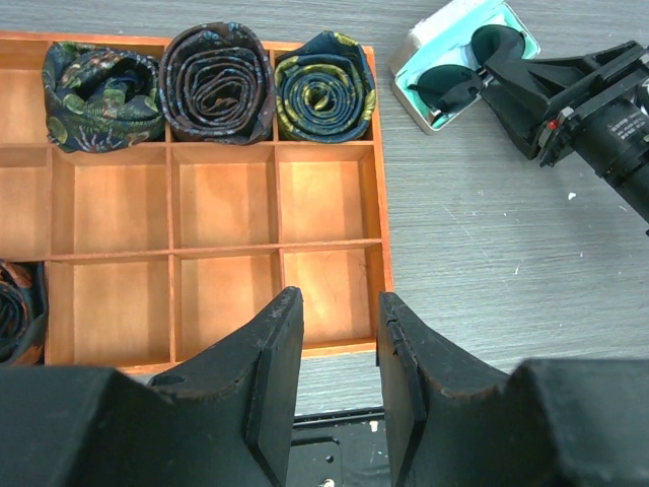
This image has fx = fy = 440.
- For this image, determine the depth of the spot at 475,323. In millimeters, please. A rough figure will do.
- The spot at 475,323 sits about 415 millimetres away.
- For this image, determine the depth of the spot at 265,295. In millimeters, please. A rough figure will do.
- It's 385 millimetres away.
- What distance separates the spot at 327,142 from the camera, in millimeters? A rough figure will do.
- Its depth is about 355 millimetres.
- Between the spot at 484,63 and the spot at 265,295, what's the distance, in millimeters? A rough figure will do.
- Just about 303 millimetres.
